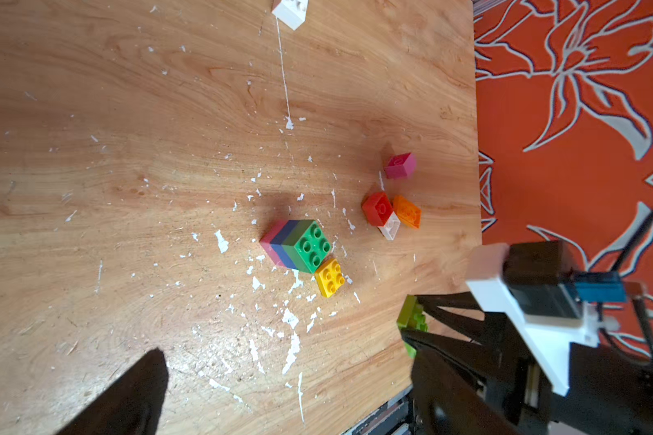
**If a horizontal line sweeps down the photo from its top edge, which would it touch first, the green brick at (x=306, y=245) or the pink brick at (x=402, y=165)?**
the pink brick

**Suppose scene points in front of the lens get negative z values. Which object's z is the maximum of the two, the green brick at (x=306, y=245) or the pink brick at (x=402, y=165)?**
the green brick

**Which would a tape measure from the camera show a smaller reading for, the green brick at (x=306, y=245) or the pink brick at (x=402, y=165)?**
the green brick

